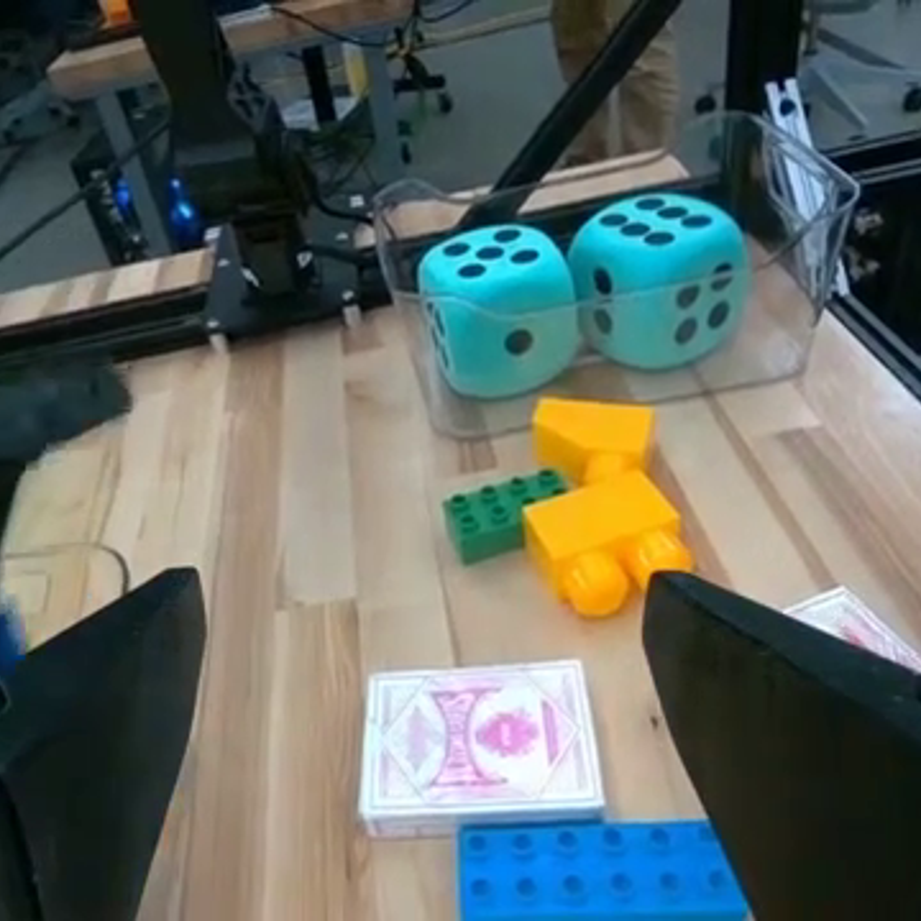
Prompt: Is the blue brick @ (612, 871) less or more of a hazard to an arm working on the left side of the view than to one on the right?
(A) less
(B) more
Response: (A) less

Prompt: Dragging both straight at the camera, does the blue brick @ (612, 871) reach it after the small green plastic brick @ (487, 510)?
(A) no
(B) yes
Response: (A) no

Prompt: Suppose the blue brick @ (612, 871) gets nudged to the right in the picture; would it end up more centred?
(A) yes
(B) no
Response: (B) no

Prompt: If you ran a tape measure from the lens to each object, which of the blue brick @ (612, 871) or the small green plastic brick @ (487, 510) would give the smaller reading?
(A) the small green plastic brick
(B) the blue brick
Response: (B) the blue brick

